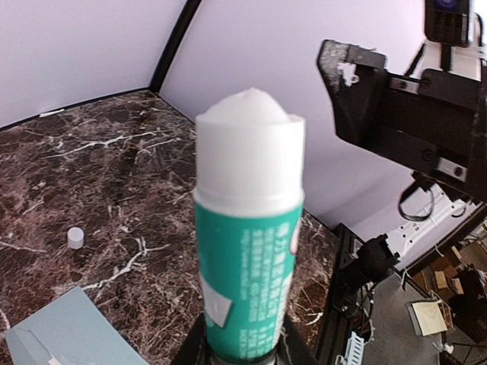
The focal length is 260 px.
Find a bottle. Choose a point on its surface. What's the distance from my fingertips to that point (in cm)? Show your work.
Where the fingertips would meet: at (243, 321), depth ≈ 9.2 cm
Bottle: at (249, 195), depth ≈ 4.4 cm
Forward = object depth − fingertip depth = 4.4 − 9.2 = -4.8 cm
Right of the fingertips ≈ 0.0 cm
Down from the fingertips ≈ -5.2 cm
Straight-line distance = √(forward² + right² + down²) = √((-4.8)² + 0.0² + (-5.2)²) = 7.1 cm
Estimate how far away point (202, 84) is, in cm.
73.7
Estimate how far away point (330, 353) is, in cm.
38.5
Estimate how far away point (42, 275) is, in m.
0.261
